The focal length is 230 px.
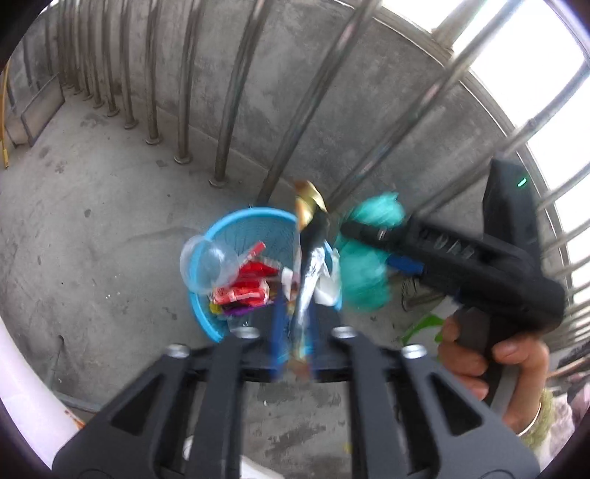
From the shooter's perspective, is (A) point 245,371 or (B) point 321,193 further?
(B) point 321,193

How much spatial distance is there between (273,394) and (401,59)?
2.576 ft

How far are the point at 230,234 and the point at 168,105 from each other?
0.651 metres

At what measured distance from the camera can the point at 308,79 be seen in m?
0.426

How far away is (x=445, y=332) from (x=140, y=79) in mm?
903

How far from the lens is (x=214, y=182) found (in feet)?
2.032

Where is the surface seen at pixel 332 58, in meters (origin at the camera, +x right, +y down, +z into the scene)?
(0.054, -0.265, 0.261)

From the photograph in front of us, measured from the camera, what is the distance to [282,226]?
414mm

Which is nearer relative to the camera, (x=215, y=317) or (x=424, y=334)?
(x=215, y=317)

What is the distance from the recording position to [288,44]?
367 mm

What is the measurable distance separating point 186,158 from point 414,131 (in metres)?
0.636

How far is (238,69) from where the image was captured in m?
0.328

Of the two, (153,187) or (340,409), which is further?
(153,187)

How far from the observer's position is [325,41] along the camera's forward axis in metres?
0.336

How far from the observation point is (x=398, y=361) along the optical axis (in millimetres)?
73

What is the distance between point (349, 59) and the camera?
353mm

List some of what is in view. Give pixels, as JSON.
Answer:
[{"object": "round blue plastic mesh basket", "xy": [236, 225]}, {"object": "clear plastic cup", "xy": [208, 264]}, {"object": "grey concrete floor", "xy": [92, 228]}, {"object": "white glove", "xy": [328, 284]}]

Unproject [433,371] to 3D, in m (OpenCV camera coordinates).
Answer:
(0.050, 0.050, 0.060)
